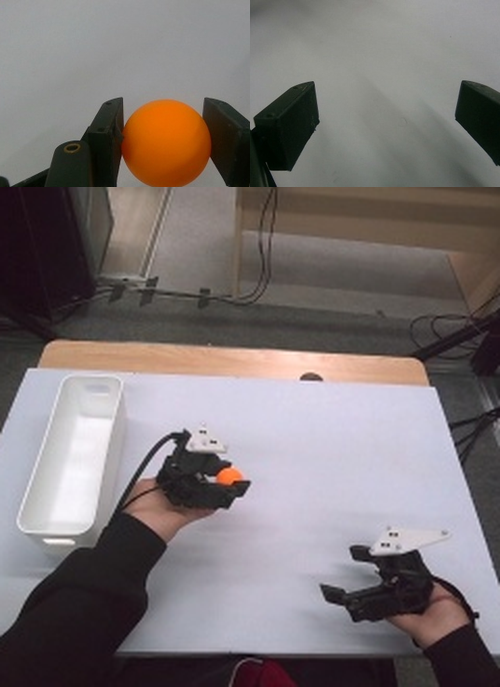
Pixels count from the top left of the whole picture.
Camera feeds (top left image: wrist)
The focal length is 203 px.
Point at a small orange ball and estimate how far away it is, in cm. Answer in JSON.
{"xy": [165, 142], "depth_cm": 8.6}
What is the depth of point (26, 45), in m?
0.226
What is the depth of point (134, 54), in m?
0.235
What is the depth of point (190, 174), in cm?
8.9
